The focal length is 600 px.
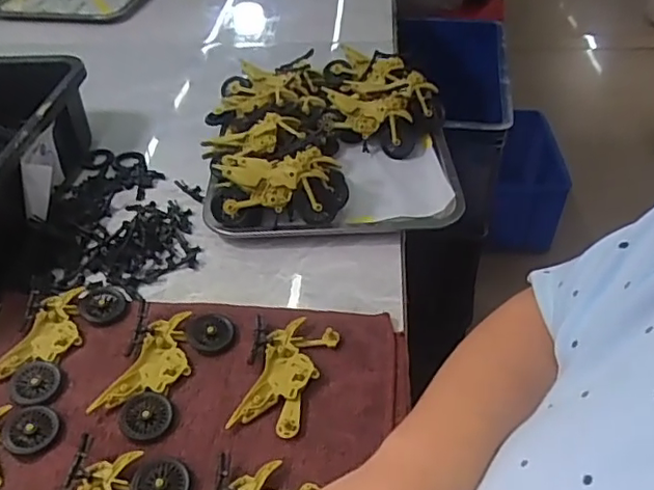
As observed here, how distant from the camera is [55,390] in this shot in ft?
1.492

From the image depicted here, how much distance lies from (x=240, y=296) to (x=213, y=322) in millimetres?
47

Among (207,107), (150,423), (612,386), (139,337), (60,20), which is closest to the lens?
(612,386)

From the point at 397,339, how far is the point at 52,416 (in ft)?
0.878

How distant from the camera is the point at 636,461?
0.230 m

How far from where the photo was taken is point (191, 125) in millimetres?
772

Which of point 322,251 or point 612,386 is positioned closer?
point 612,386

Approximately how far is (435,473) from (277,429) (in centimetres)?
14.9

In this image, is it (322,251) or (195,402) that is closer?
(195,402)

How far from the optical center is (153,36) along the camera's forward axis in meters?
0.983

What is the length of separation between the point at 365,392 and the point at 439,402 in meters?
0.098

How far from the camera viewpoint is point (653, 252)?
0.957 ft

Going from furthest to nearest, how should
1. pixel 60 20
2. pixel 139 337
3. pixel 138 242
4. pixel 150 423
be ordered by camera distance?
pixel 60 20 → pixel 138 242 → pixel 139 337 → pixel 150 423

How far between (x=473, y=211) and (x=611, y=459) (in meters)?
0.815

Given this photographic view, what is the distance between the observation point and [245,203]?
571 mm

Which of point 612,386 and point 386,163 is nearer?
point 612,386

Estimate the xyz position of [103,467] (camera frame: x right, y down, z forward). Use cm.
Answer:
(-15.0, 14.9, 39.8)

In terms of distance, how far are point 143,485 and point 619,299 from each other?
309 millimetres

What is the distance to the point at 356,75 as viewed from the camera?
0.787 meters

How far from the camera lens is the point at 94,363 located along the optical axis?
477mm

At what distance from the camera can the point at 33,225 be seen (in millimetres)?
587

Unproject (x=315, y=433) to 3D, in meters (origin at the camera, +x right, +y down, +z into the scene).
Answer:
(-0.008, 0.134, 0.423)

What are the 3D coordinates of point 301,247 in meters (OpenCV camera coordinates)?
(-0.025, 0.003, 0.580)
